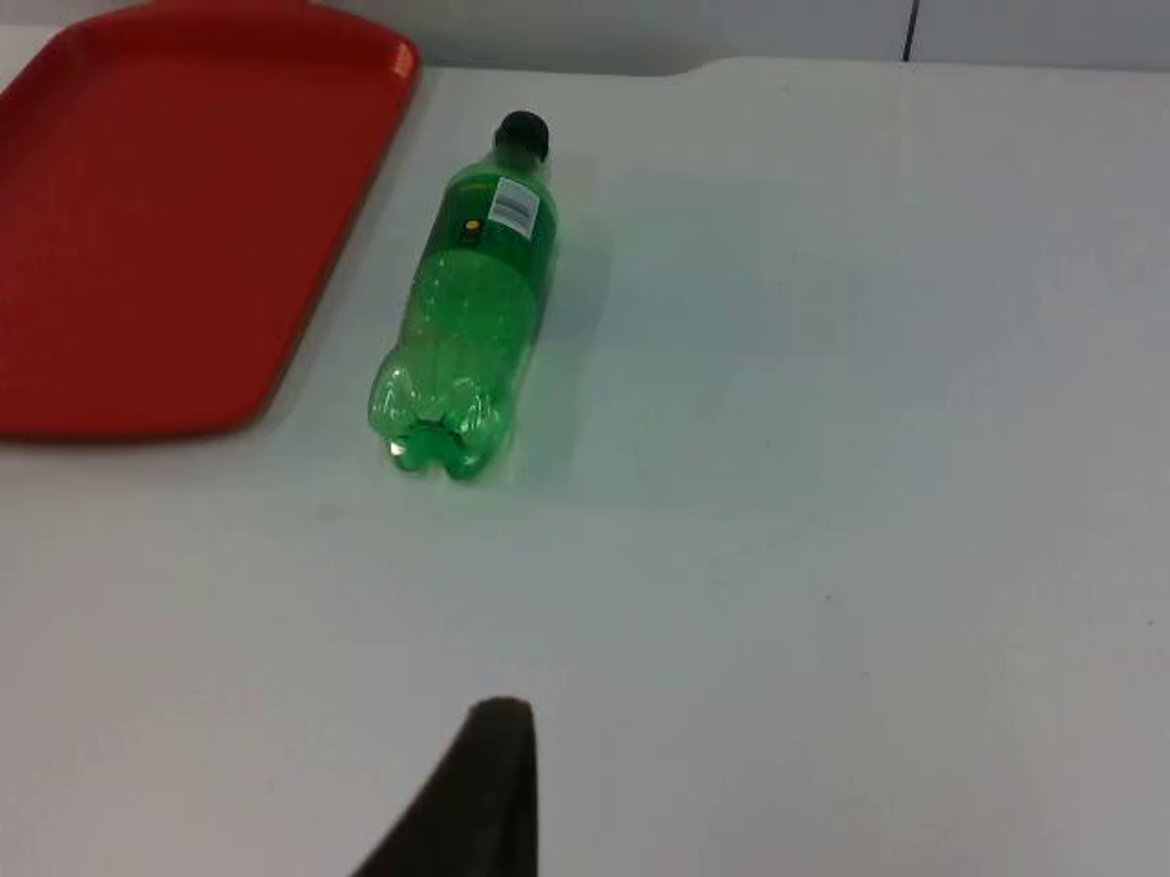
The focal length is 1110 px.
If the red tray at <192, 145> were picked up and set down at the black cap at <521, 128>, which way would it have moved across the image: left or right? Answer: right
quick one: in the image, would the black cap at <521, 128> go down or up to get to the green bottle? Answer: down
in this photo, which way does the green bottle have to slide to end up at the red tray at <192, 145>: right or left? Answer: left
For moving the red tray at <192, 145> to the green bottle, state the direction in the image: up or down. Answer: down
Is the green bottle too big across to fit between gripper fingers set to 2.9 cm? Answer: yes
